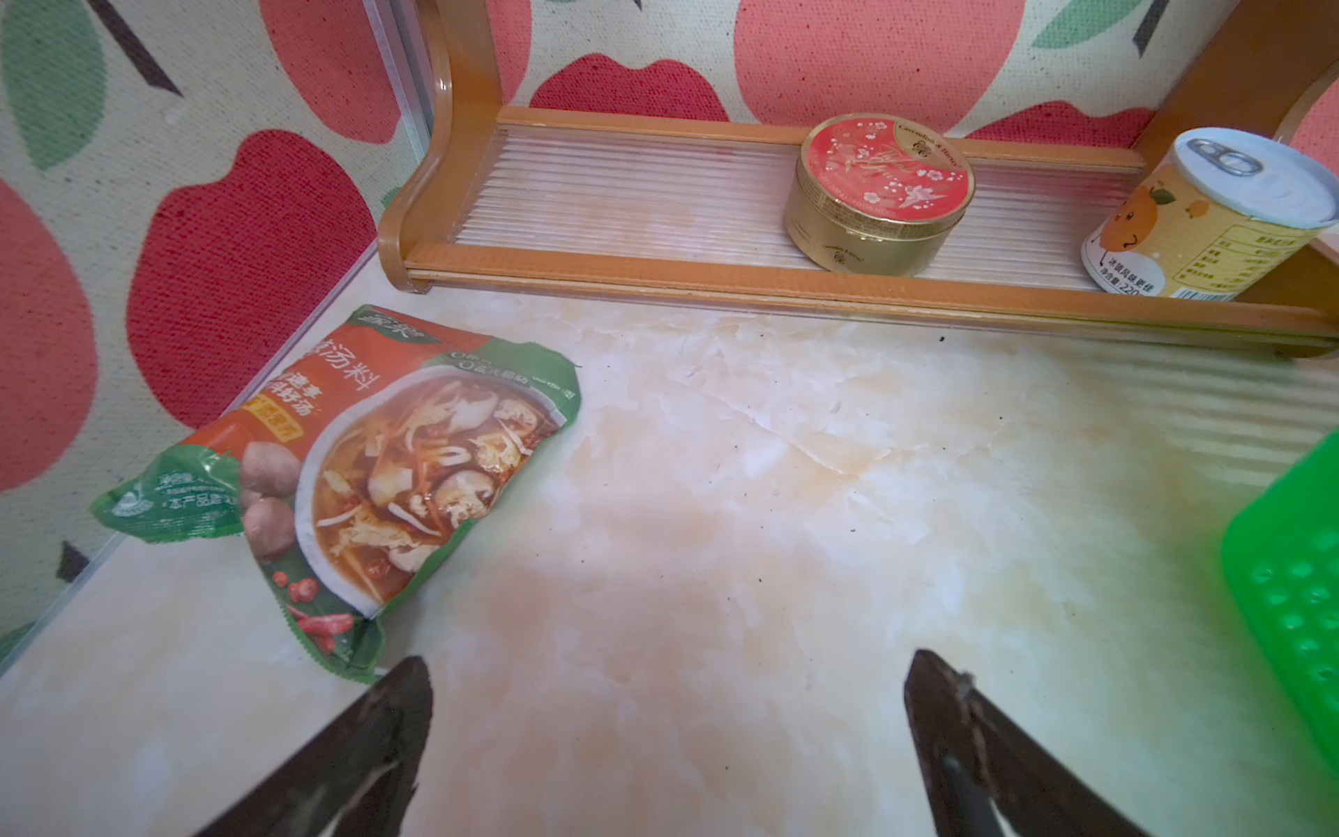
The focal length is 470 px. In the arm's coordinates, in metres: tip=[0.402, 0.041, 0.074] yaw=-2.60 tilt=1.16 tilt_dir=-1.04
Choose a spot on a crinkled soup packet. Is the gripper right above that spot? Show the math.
Crinkled soup packet: pixel (376, 450)
Spot straight below the gripper: (654, 727)
Gap right in the image ≈ -0.104 m
Gap up in the image ≈ 0.078 m
Image right, in the arm's axes = (cos(yaw), sin(yaw)) = (cos(-2.60), sin(-2.60)) = (-0.857, -0.516)
Image up, in the arm's axes = (-sin(yaw), cos(yaw)) = (0.516, -0.857)
Move = gap right · image right + gap up · image up = -0.104 · (-0.857, -0.516) + 0.078 · (0.516, -0.857) = (0.129, -0.013) m
Goal = tip + move = (0.402, 0.041) + (0.129, -0.013) = (0.531, 0.028) m
Distance to move = √(0.129² + (-0.013)²) = 0.130 m
Lined up (within 0.02 m)? 0.130 ≥ 0.02, so no
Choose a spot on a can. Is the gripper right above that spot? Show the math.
Can: pixel (1216, 217)
Spot straight below the gripper: (654, 727)
Gap right in the image ≈ 0.267 m
Gap up in the image ≈ 0.190 m
Image right, in the arm's axes = (cos(yaw), sin(yaw)) = (cos(-2.60), sin(-2.60)) = (-0.857, -0.516)
Image up, in the arm's axes = (-sin(yaw), cos(yaw)) = (0.516, -0.857)
Move = gap right · image right + gap up · image up = 0.267 · (-0.857, -0.516) + 0.190 · (0.516, -0.857) = (-0.131, -0.301) m
Goal = tip + move = (0.402, 0.041) + (-0.131, -0.301) = (0.271, -0.260) m
Distance to move = √((-0.131)² + (-0.301)²) = 0.328 m
Lined up (within 0.02 m)? 0.328 ≥ 0.02, so no
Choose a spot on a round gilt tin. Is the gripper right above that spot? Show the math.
Round gilt tin: pixel (881, 191)
Spot straight below the gripper: (654, 727)
Gap right in the image ≈ 0.120 m
Gap up in the image ≈ 0.228 m
Image right, in the arm's axes = (cos(yaw), sin(yaw)) = (cos(-2.60), sin(-2.60)) = (-0.857, -0.516)
Image up, in the arm's axes = (-sin(yaw), cos(yaw)) = (0.516, -0.857)
Move = gap right · image right + gap up · image up = 0.120 · (-0.857, -0.516) + 0.228 · (0.516, -0.857) = (0.015, -0.257) m
Goal = tip + move = (0.402, 0.041) + (0.015, -0.257) = (0.417, -0.216) m
Distance to move = √(0.015² + (-0.257)²) = 0.257 m
Lined up (within 0.02 m)? 0.257 ≥ 0.02, so no
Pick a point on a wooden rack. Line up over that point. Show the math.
Wooden rack: pixel (724, 279)
Spot straight below the gripper: (654, 727)
Gap right in the image ≈ 0.032 m
Gap up in the image ≈ 0.176 m
Image right, in the arm's axes = (cos(yaw), sin(yaw)) = (cos(-2.60), sin(-2.60)) = (-0.857, -0.516)
Image up, in the arm's axes = (-sin(yaw), cos(yaw)) = (0.516, -0.857)
Move = gap right · image right + gap up · image up = 0.032 · (-0.857, -0.516) + 0.176 · (0.516, -0.857) = (0.063, -0.167) m
Goal = tip + move = (0.402, 0.041) + (0.063, -0.167) = (0.465, -0.126) m
Distance to move = √(0.063² + (-0.167)²) = 0.178 m
Lined up before the move (within 0.02 m)? 0.178 ≥ 0.02, so no
